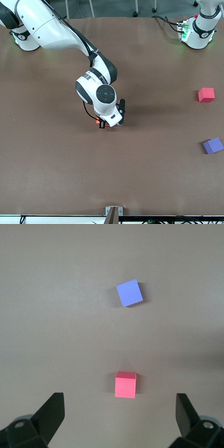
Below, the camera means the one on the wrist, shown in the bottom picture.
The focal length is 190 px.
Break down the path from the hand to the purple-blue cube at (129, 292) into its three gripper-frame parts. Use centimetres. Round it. Right 0 cm, up 14 cm, forward 39 cm
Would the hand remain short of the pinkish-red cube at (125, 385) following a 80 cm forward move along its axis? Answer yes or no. No
